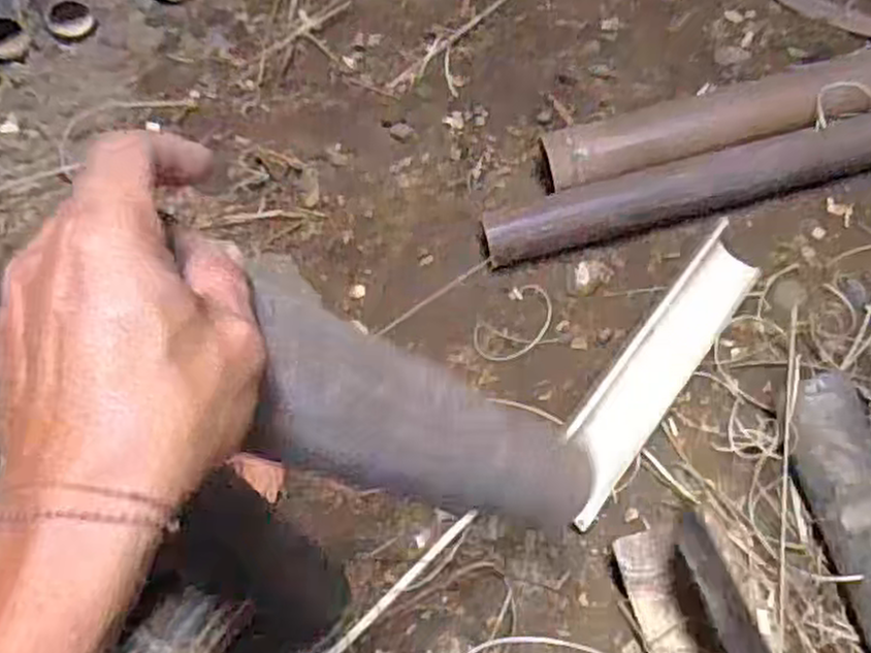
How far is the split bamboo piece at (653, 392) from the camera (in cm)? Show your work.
Edge pixels: (754, 266), (575, 526)
Physical size ≈ 31.0 cm
Apparent size = √((754 − 575)² + (526 − 266)²) = 316 px
Focal length ≈ 790 px
Depth = focal length × physical size / apparent size = 790 × 31.0 / 316 = 77.5 cm
